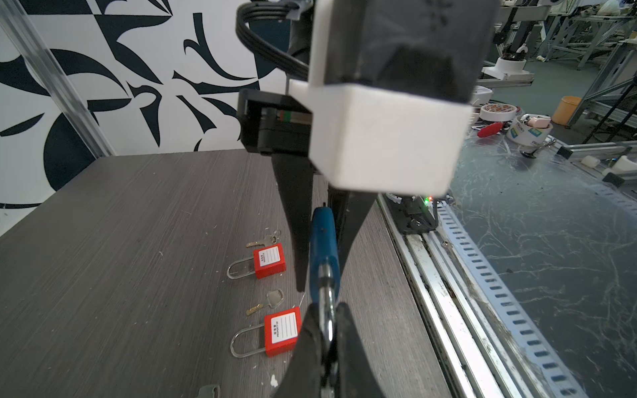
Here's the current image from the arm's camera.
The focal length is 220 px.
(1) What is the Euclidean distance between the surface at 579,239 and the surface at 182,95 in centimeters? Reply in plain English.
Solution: Straight line: 91.1 cm.
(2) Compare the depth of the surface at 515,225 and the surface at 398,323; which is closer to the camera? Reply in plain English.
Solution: The surface at 398,323.
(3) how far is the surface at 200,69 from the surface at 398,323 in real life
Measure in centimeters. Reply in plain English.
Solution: Approximately 67.5 cm.
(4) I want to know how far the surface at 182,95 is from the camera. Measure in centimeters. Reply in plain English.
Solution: Roughly 60.6 cm from the viewpoint.
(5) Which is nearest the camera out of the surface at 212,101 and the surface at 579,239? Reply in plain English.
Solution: The surface at 579,239 is in front.
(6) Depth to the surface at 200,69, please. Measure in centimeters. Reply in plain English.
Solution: Somewhere near 57.1 cm.
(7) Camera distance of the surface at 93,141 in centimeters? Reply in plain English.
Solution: Its depth is about 64.0 cm.
